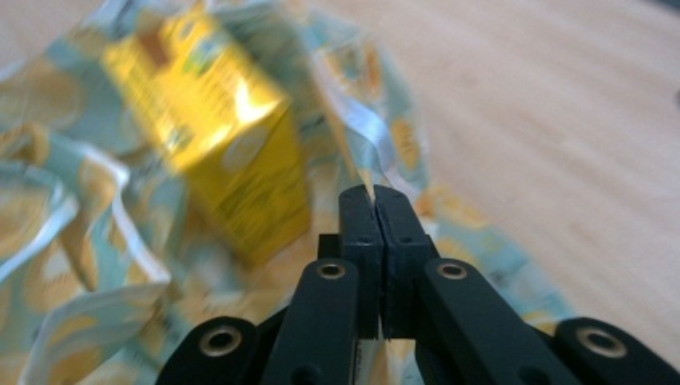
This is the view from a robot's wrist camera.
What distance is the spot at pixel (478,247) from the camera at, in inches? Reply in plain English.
The spot at pixel (478,247) sits 7.2 in from the camera.

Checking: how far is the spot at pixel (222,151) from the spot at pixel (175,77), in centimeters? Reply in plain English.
Taking depth into account, the spot at pixel (222,151) and the spot at pixel (175,77) are 3.3 cm apart.

